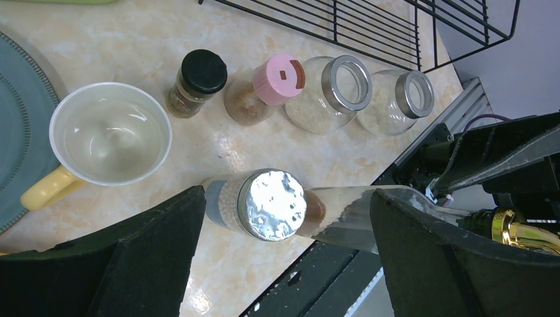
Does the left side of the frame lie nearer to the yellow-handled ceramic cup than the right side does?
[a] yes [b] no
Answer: a
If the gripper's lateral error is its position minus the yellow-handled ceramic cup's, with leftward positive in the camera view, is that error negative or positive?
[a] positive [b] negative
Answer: b
